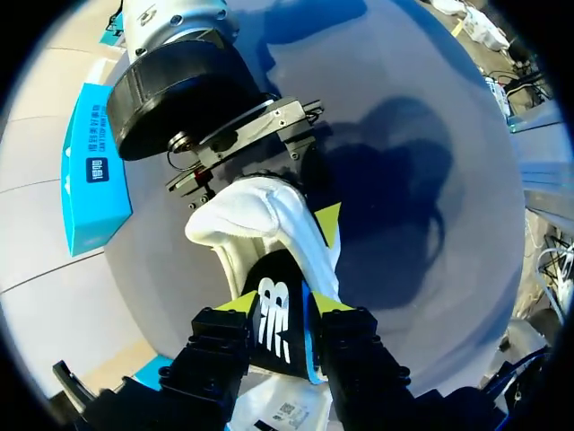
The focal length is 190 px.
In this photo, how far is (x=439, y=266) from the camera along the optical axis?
0.155 metres

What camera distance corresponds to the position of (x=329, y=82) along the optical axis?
0.521 ft

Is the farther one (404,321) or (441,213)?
(404,321)

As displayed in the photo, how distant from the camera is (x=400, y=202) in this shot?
16.1 centimetres

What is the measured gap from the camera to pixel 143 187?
10.59 inches

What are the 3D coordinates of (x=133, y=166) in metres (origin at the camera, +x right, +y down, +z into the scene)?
(-0.300, -0.105, 0.273)

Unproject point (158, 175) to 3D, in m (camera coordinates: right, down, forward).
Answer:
(-0.205, -0.072, 0.251)

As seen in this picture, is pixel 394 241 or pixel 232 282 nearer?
pixel 232 282

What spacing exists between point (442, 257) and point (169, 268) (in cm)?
39.8

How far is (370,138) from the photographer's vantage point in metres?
0.159

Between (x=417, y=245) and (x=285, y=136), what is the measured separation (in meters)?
0.166

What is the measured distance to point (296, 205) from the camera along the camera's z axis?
0.118 meters

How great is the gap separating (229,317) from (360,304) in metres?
0.166

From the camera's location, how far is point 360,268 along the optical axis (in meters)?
0.184

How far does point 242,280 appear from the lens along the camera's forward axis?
12.8 cm

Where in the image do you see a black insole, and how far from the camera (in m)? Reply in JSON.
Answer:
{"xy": [273, 315], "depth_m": 0.110}

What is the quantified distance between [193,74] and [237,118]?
5.5 cm

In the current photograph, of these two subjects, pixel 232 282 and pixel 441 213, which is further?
pixel 441 213
